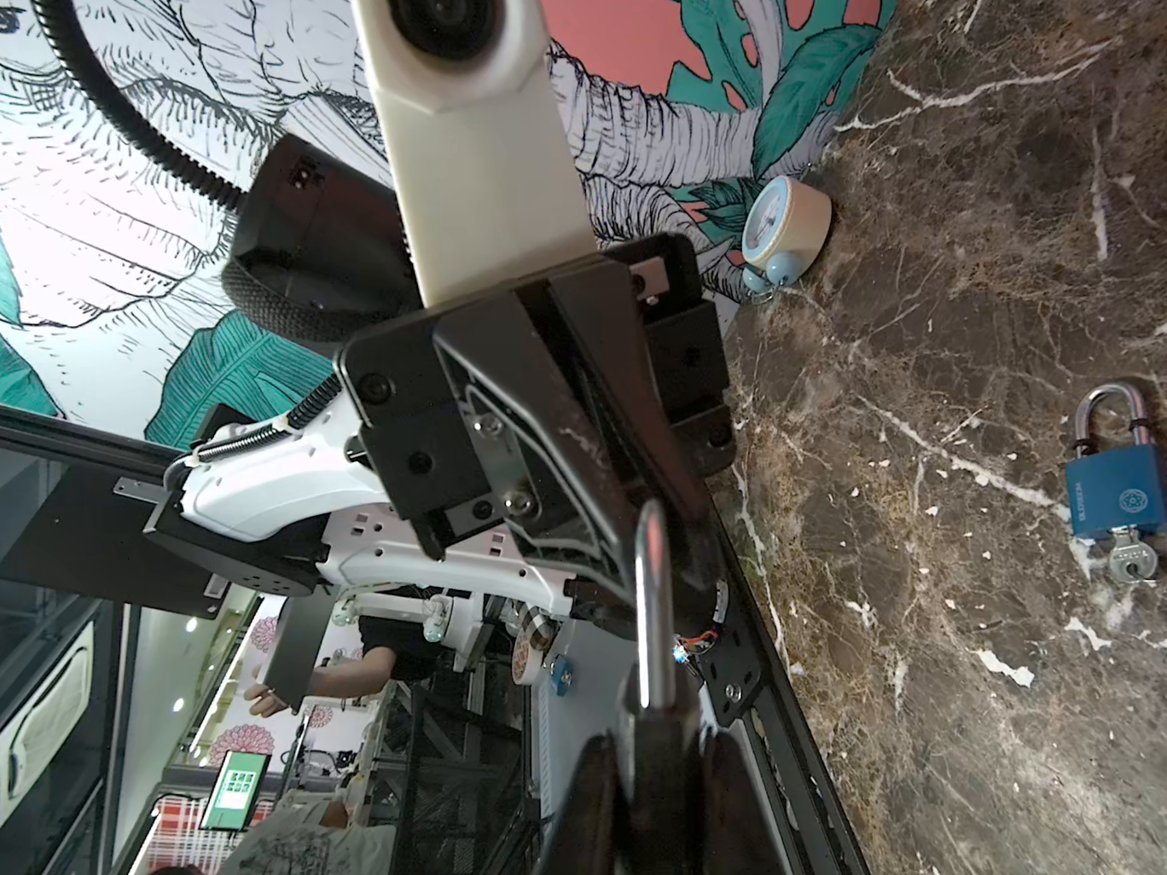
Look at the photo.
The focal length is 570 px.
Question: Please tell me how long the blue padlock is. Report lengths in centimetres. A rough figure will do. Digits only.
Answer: 8

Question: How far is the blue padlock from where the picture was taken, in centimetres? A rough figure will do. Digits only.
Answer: 26

